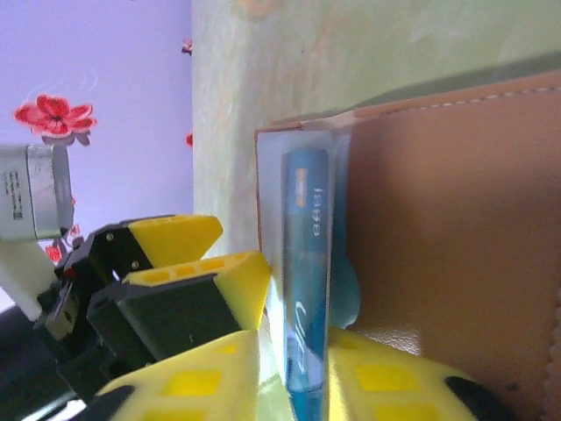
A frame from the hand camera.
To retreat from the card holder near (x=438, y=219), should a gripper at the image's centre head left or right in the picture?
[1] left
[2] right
[1]

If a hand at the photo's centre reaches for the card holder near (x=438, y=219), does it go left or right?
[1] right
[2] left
[1]

